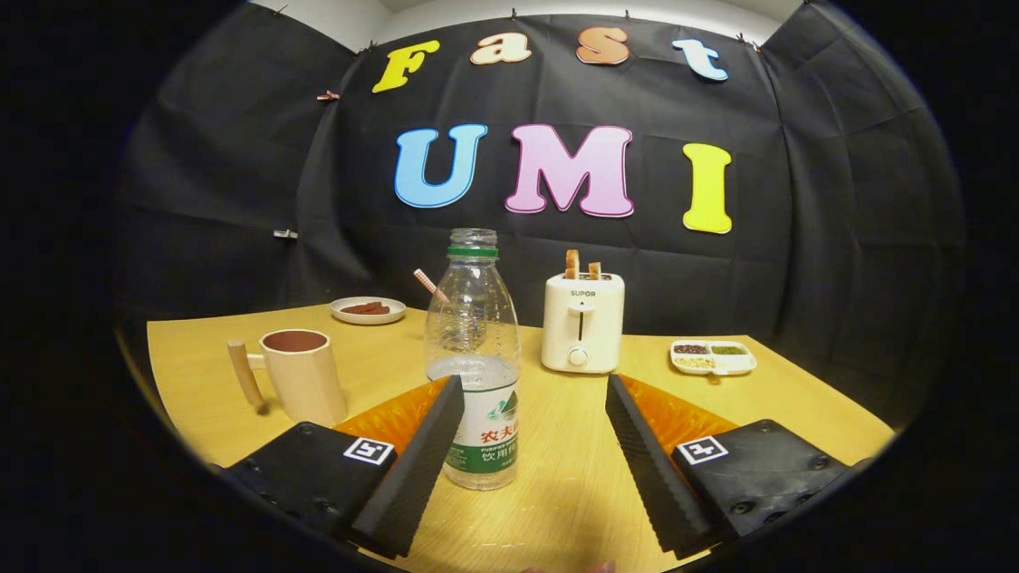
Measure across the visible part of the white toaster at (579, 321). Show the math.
Physical size: about 11.9 cm
Edges: (544, 319), (622, 324)
Size in pixels = sqrt((622 - 544)^2 + (324 - 319)^2) = 78 px
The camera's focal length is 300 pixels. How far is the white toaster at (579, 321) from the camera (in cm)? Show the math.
Distance from the camera = focal length * physical size / size in pixels = 300 * 11.9 / 78 = 45.8 cm
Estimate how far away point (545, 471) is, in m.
0.20
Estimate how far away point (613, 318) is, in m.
0.42
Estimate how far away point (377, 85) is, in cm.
97.5
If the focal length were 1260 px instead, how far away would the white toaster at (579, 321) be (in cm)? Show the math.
Distance from the camera = focal length * physical size / size in pixels = 1260 * 11.9 / 78 = 192.2 cm
